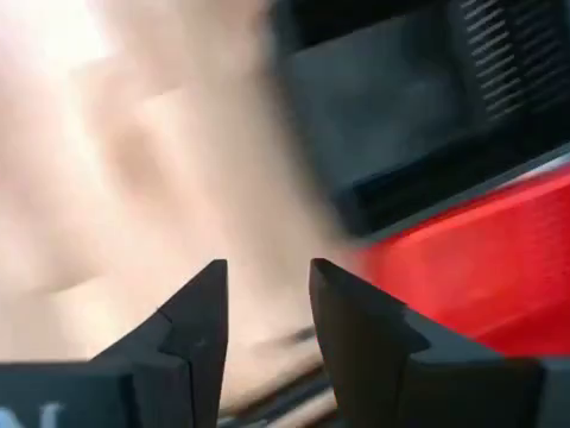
Prompt: What's the approach-axis offset to the red basket at 504,268 from the fingertips? No need to be exact. Tell me briefly.
Response: 25 cm.

Prompt: What's the sideways correction so the jaws line up with the red basket at 504,268? No need to be exact. Tell me briefly.
Response: Probably 26 cm right.

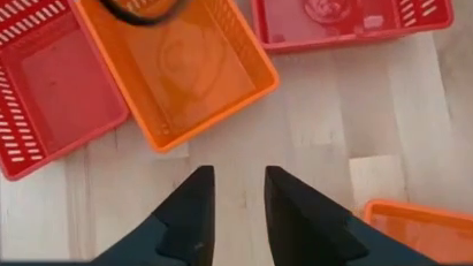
Prompt: What's the approach-axis offset to the red basket at 46,100 from the fingertips? No need to be exact. Tell me briefly.
Response: 25 cm.

Prompt: What's the sideways correction so the jaws line up with the red basket at 46,100? No need to be exact. Tell me briefly.
Response: Probably 17 cm left.

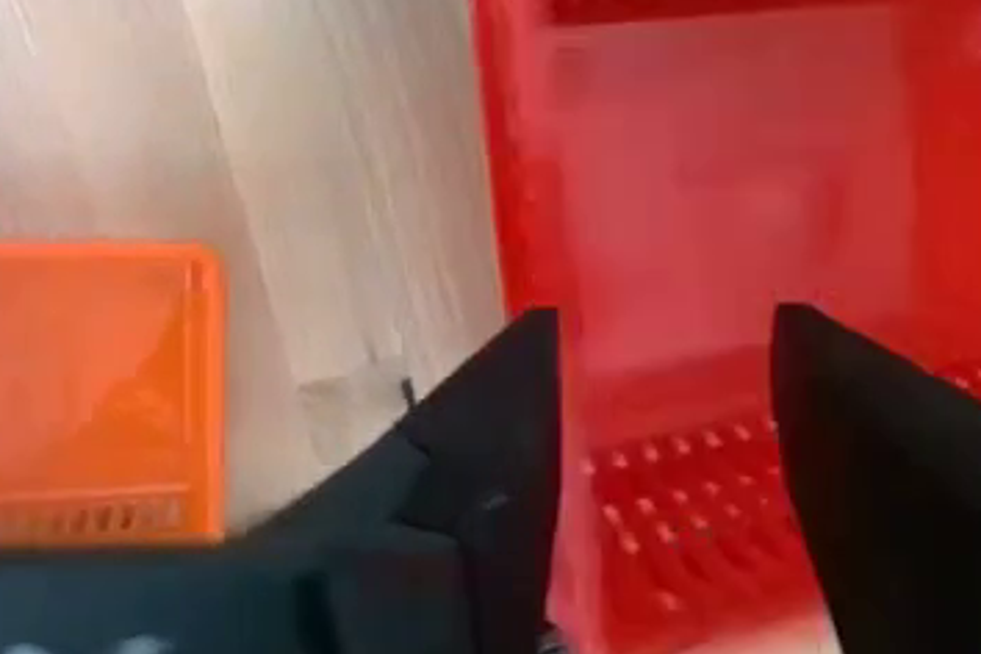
Prompt: What's the approach-axis offset to the red basket at 926,109 from the fingertips? No need to be exact. Tell me briefly.
Response: 21 cm.

Prompt: What's the sideways correction so the jaws line up with the red basket at 926,109? No need to be exact. Tell me briefly.
Response: Probably 11 cm right.

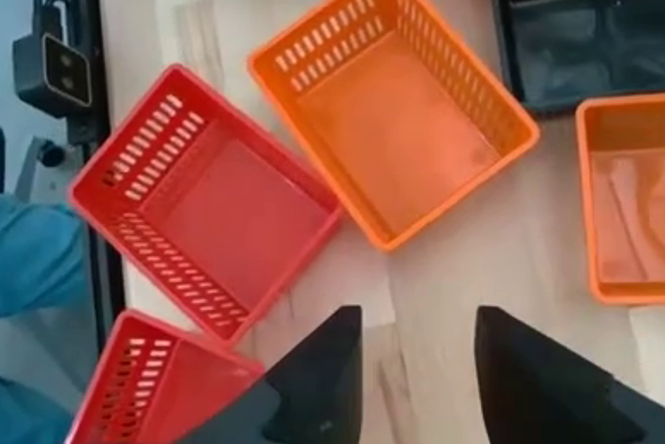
Prompt: What's the approach-axis offset to the orange basket at 406,121 from the fingertips? No need to be exact. Tell me briefly.
Response: 30 cm.

Prompt: What's the sideways correction so the jaws line up with the black basket at 640,9? No need to be exact. Tell me briefly.
Response: Probably 17 cm right.

